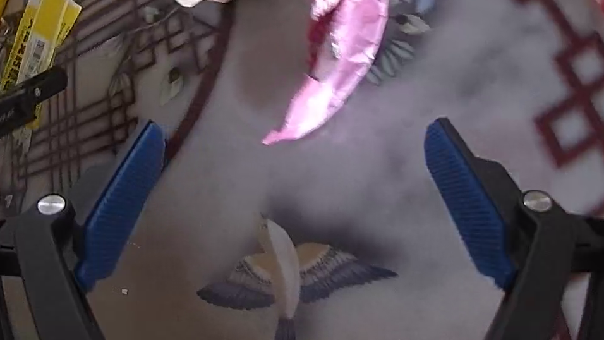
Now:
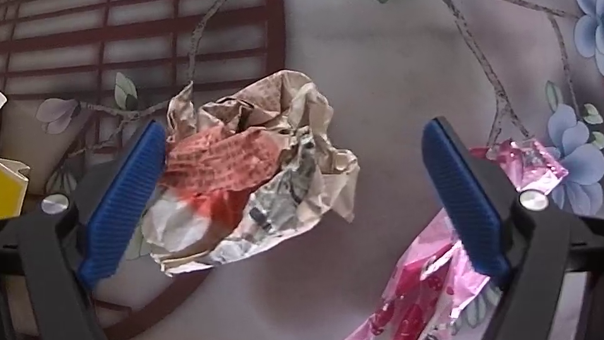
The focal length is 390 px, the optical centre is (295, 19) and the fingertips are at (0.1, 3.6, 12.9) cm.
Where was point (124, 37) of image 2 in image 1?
out of view
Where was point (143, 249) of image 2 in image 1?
[172, 93]
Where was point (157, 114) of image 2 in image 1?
[171, 16]
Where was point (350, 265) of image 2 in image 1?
[292, 49]
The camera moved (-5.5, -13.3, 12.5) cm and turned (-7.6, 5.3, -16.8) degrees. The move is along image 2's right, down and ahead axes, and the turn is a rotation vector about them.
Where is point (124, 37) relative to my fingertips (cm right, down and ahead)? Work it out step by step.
Same point in image 1: out of view, so can't triangulate
Depth ~ 21.7 cm
Right of the camera ~ -10.2 cm
Down from the camera ~ 1.1 cm
Offset = (right, down, depth) - fingertips = (-10.2, 1.1, 21.7) - (0.1, 3.6, 12.9) = (-10.3, -2.5, 8.8) cm
Between the fingers? no
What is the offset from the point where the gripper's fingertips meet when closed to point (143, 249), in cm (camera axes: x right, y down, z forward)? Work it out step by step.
Same point in image 1: (172, 93)
Lens distortion: too large to triangulate
Depth ~ 16.6 cm
Right of the camera ~ -7.9 cm
Down from the camera ~ 12.0 cm
Offset = (right, down, depth) - fingertips = (-7.9, 12.0, 16.6) - (0.1, 3.6, 12.9) = (-8.0, 8.4, 3.7) cm
Between the fingers? no
